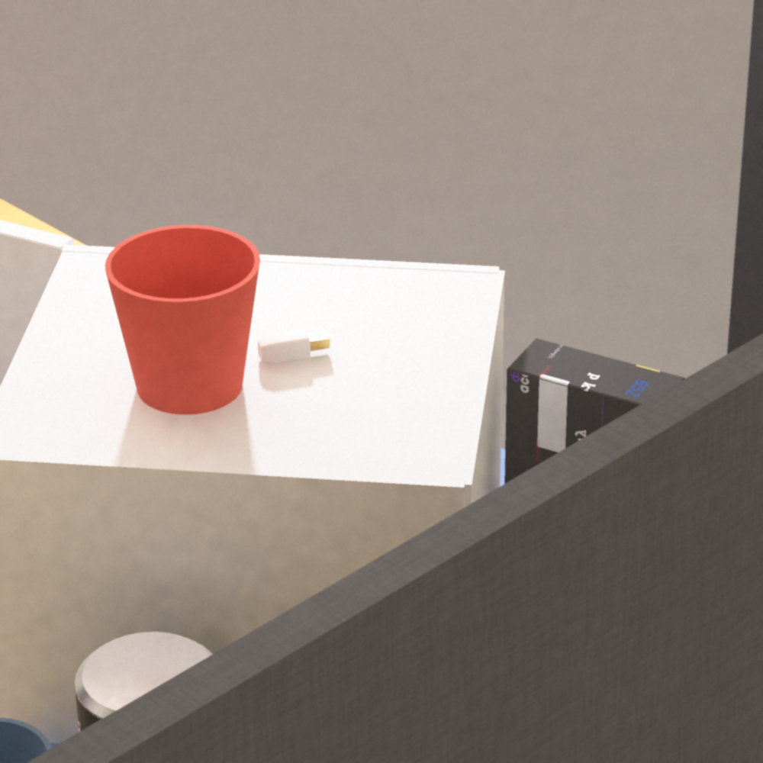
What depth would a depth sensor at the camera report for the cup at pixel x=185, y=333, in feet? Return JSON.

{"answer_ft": 4.2}

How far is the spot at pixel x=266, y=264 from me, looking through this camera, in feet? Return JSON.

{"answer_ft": 4.8}

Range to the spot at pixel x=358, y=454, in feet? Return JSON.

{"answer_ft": 4.2}

